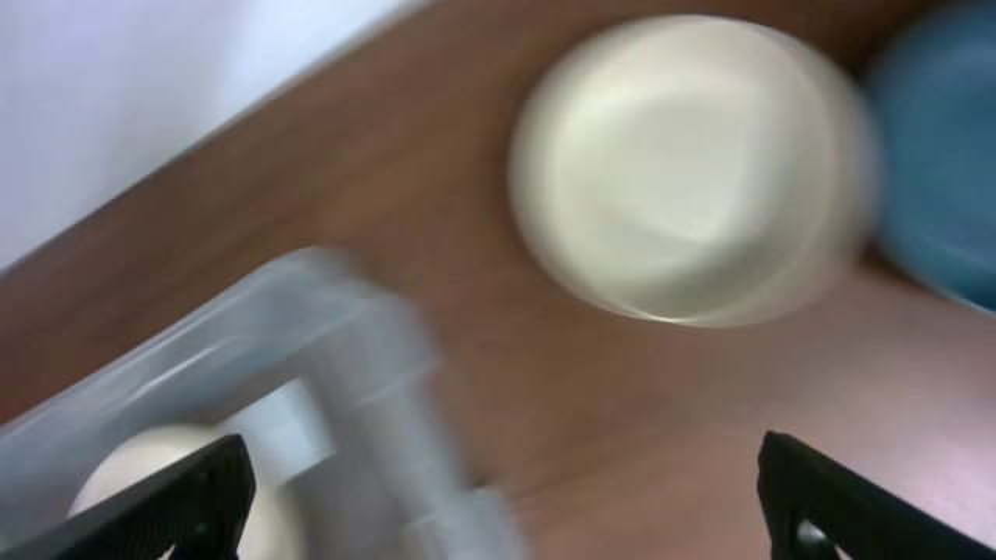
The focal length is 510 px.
In this wrist-cam shot, is the blue bowl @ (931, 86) on the left or the right side of the fingers?
a. left
b. right
b
Robot, how far forward along the gripper's axis is the blue bowl from your fingertips?
a. 13.5 centimeters
b. 6.4 centimeters
c. 60.3 centimeters
d. 28.5 centimeters
d
